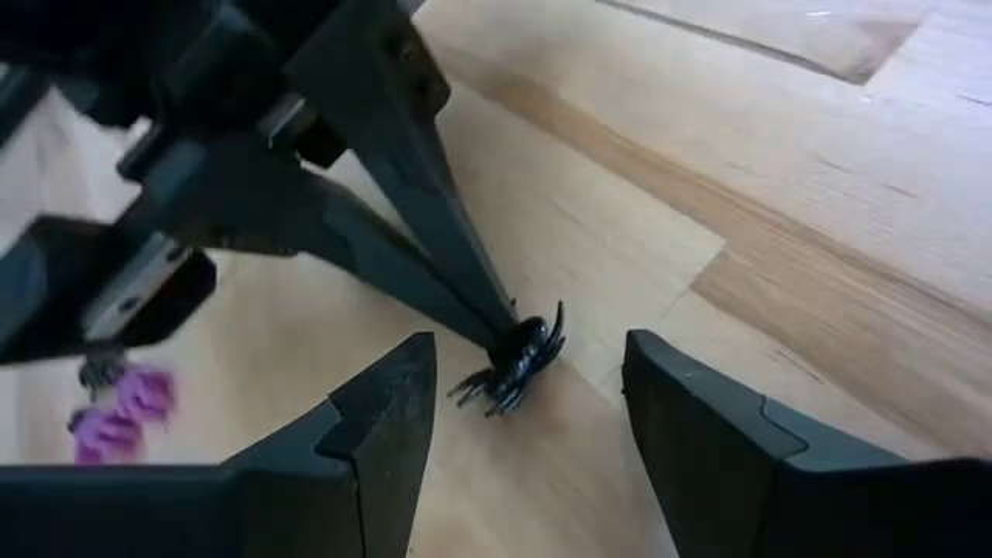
**Question:** In 3D, how far are the fingertips from the black spider located at 529,349?
**Answer:** 0.2 in

